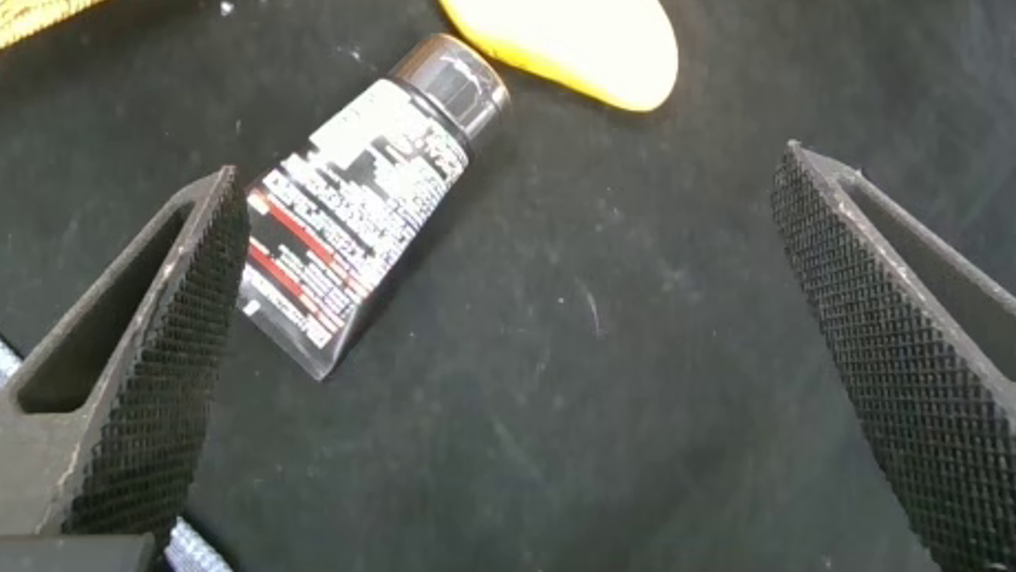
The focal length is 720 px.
the black printed squeeze tube width	5 centimetres.
length estimate for the black printed squeeze tube	13 centimetres.
distance camera to the black printed squeeze tube	26 centimetres.
